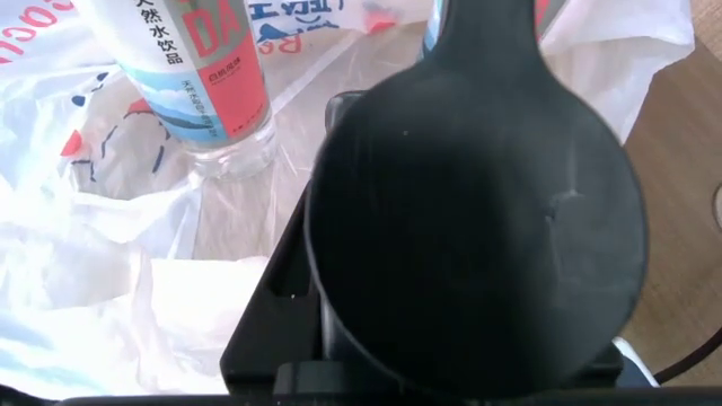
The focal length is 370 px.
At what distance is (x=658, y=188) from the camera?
270mm

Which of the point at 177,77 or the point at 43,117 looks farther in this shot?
the point at 43,117

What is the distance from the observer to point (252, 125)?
19.0 cm

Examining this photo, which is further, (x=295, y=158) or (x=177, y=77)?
(x=295, y=158)

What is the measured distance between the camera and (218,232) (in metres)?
0.222

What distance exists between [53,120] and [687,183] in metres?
0.424

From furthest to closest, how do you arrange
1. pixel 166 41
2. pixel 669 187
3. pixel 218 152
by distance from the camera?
pixel 669 187, pixel 218 152, pixel 166 41

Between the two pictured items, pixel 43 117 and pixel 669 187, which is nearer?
pixel 43 117

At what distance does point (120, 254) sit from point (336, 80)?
17.3 cm

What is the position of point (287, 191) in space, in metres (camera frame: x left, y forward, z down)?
(0.047, 0.235, -0.006)

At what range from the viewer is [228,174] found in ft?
0.748

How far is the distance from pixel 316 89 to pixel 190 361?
0.183 meters

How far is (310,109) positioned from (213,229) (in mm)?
101

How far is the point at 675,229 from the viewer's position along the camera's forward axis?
0.257m

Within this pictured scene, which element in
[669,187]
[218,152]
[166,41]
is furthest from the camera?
[669,187]

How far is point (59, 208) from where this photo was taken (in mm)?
206

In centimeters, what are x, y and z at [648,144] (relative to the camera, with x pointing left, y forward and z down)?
(-22.2, 28.4, -4.3)

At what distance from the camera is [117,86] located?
0.227 meters

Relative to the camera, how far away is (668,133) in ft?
0.945

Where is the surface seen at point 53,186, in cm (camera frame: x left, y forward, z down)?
(17.6, 20.9, -0.8)

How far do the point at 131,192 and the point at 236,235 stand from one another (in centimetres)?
6.8

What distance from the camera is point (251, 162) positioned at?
0.742 ft

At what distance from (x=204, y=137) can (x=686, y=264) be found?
0.310m
